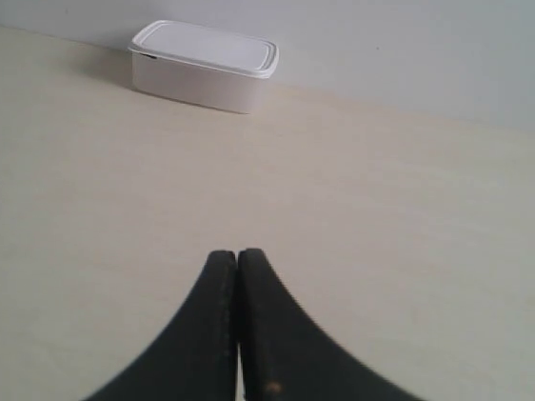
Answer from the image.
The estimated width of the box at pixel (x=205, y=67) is 17.4cm.
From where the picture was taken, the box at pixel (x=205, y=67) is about 58.0cm away.
